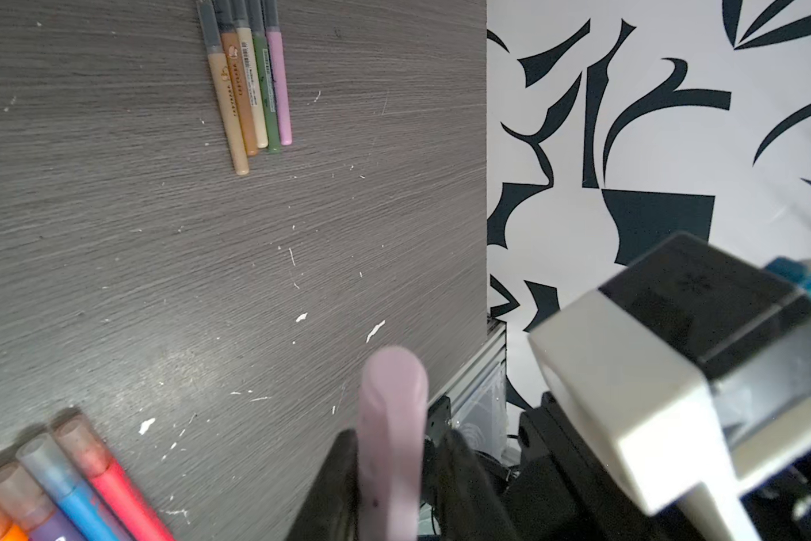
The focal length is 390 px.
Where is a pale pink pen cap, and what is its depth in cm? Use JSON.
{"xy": [393, 394], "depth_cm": 7.1}
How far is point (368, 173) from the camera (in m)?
0.41
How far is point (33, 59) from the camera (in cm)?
20.5
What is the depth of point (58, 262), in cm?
22.3
